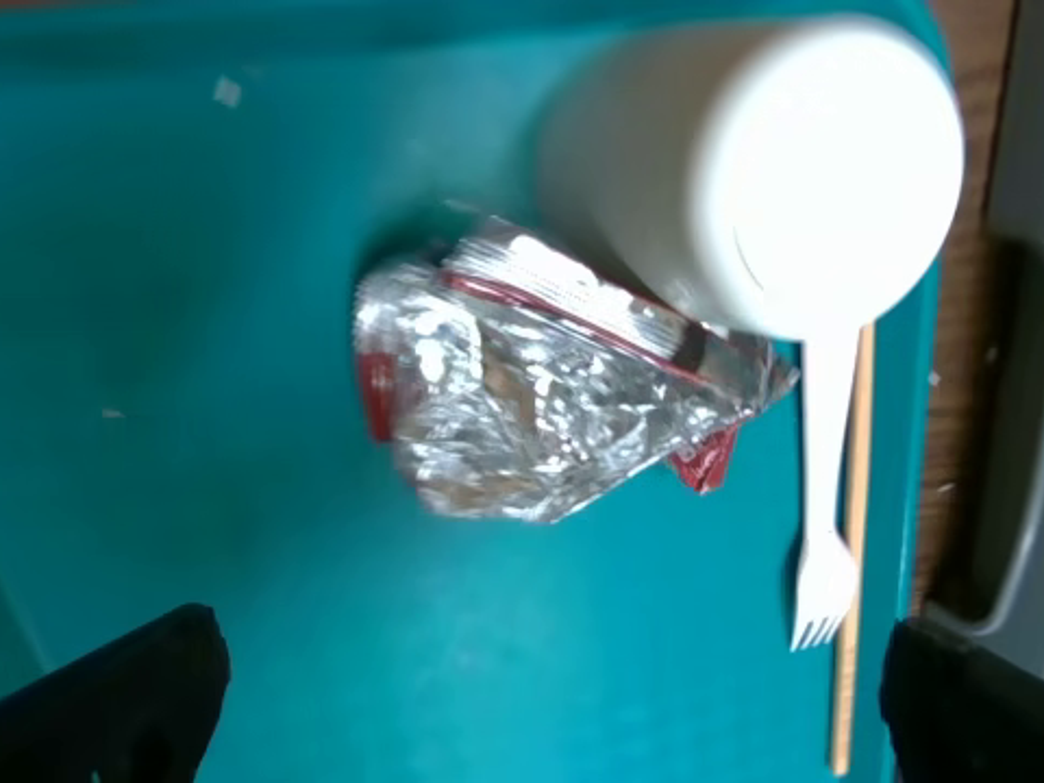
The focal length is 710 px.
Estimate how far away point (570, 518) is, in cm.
23.7
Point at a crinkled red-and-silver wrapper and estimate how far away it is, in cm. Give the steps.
Position in the image: (542, 381)
Edges: (493, 517), (602, 279)
Size in the image = √((602 - 493)² + (517 - 279)²) = 262 px
True size ≈ 6.7 cm
Depth = focal length · true size / size in the image = 710 · 6.7 / 262 = 18.2 cm
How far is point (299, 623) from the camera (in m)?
0.23
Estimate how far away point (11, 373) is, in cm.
17.9
